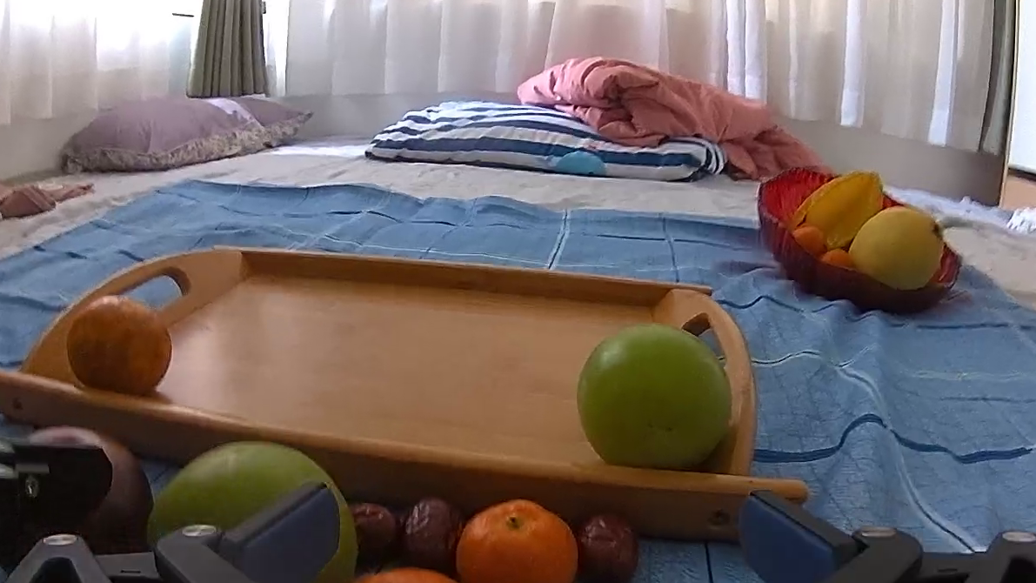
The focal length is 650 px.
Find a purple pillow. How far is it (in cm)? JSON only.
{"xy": [159, 134], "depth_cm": 121.3}
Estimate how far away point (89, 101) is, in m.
1.21
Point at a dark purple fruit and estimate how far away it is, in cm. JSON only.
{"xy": [609, 550], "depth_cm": 19.2}
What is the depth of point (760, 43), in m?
1.57
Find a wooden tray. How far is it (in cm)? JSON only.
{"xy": [416, 378], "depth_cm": 31.9}
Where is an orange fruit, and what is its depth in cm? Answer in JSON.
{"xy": [517, 554], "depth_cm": 17.8}
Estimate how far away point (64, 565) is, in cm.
6.8
